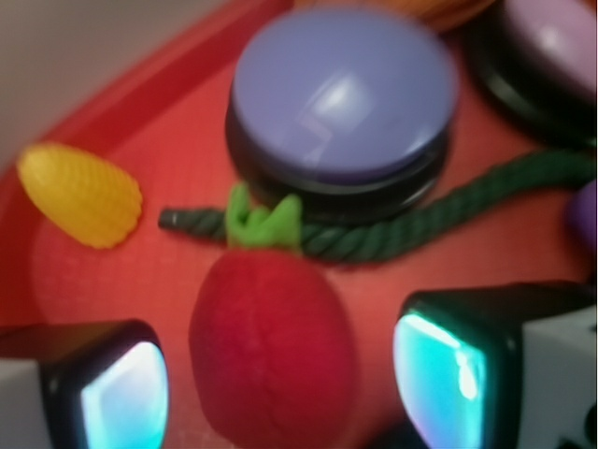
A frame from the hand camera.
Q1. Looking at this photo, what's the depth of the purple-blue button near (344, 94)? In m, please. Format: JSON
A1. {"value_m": 0.090}

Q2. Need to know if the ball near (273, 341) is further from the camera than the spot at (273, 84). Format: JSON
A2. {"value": false}

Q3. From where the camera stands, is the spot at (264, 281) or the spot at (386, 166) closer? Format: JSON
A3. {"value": "spot at (264, 281)"}

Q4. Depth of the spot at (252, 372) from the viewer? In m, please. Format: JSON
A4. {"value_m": 0.063}

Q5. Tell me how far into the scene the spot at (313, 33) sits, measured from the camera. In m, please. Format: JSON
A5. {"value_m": 0.098}

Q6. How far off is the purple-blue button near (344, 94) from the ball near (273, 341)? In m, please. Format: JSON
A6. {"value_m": 0.072}

